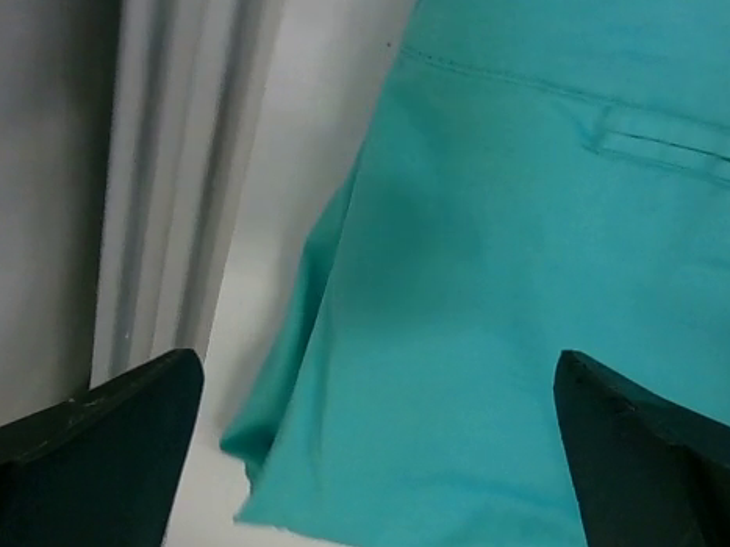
- Depth estimate for the spot at (527, 72), please. Answer in a sentence.
- The range from the camera to the spot at (527, 72) is 188 millimetres.
- Please report the distance between the lens and the spot at (658, 269). Answer in a sentence.
- The distance from the camera to the spot at (658, 269) comes out to 209 millimetres.
- What's the z-distance of the spot at (225, 39) from the camera? Answer in a sentence.
- Along the camera's viewing axis, the spot at (225, 39) is 215 millimetres out.
- Need depth of the spot at (349, 282) from the camera. Answer in a sentence.
- Seen from the camera, the spot at (349, 282) lies at a depth of 225 millimetres.
- Give the depth of the spot at (200, 21) relative to the camera. Answer in a sentence.
- From where the picture was taken, the spot at (200, 21) is about 213 millimetres away.
- What's the distance between the spot at (527, 72) and the spot at (669, 203)? Answer in a sentence.
- Measured point to point, the spot at (527, 72) and the spot at (669, 203) are 65 millimetres apart.
- Quick one: depth of the spot at (669, 203)? Answer in a sentence.
- In this image, the depth of the spot at (669, 203) is roughly 198 millimetres.
- What is the distance between the camera and the spot at (222, 233)? Answer in a sentence.
- Seen from the camera, the spot at (222, 233) lies at a depth of 248 millimetres.
